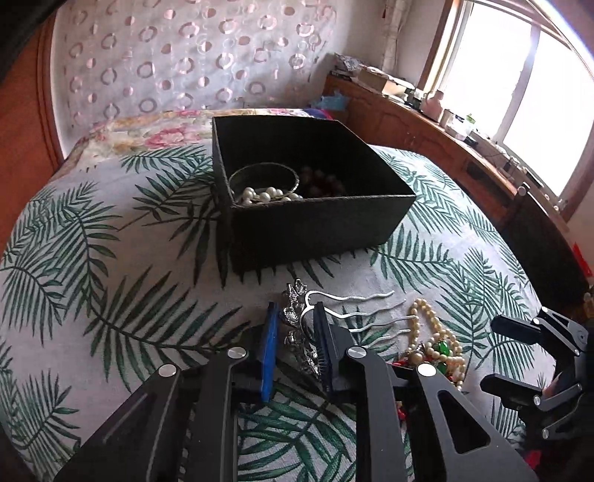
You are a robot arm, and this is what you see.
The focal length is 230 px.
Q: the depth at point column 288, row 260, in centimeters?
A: 14.9 centimeters
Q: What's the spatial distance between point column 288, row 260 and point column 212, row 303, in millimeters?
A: 56 millimeters
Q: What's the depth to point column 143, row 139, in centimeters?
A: 75.4 centimeters
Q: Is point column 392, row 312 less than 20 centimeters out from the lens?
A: yes
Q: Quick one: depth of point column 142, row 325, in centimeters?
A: 10.6 centimeters
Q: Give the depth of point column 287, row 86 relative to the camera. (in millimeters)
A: 1634 millimeters
